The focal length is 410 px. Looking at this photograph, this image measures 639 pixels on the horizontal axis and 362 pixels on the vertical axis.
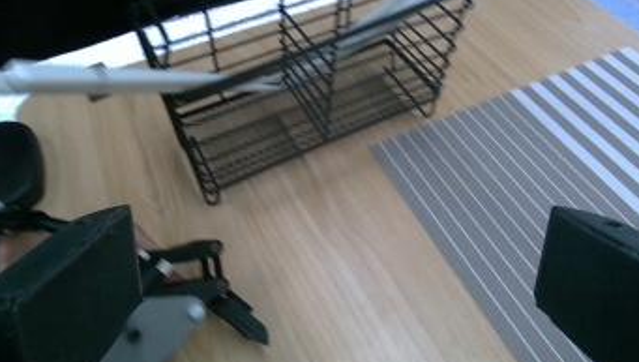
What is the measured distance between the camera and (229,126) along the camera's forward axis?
1.150 feet

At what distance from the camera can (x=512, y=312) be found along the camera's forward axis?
0.878ft

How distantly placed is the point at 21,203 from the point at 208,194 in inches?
5.50

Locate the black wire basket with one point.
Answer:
[315,90]

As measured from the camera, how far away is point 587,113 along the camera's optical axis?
1.216ft

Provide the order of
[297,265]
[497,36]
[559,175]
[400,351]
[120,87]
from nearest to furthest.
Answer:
1. [120,87]
2. [400,351]
3. [297,265]
4. [559,175]
5. [497,36]

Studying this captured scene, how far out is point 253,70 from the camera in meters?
0.22

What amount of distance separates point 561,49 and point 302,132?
10.97 inches

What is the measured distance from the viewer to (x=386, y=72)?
389 millimetres

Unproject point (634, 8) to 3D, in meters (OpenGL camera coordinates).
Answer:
(1.102, 0.604, -1.500)

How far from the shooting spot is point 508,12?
0.45m

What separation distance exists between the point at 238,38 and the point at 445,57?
21.5 cm

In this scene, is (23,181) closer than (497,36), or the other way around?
(23,181)

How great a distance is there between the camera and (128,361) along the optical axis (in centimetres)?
18.1

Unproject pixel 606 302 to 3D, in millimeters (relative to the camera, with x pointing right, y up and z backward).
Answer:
(50, -21, -73)

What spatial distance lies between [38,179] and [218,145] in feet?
0.47

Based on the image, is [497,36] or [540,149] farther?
[497,36]

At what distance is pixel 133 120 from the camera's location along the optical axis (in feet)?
1.17
